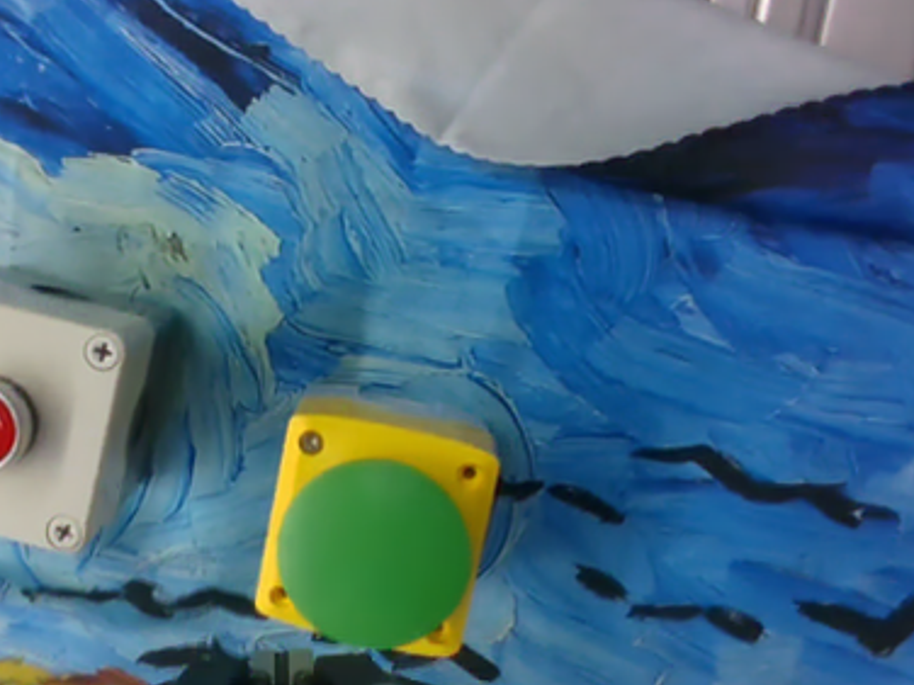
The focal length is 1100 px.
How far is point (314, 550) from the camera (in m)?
0.336
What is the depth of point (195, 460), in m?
0.418
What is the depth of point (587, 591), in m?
0.414
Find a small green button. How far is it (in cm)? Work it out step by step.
Pixel: (373, 538)
Edges: (307, 487), (441, 621)
Span in pixels = sqrt((441 - 307)^2 + (621 - 487)^2) = 190 px
Actual span: about 5.7 cm
Depth = focal length * actual span / span in pixels = 1100 * 5.7 / 190 = 33.0 cm
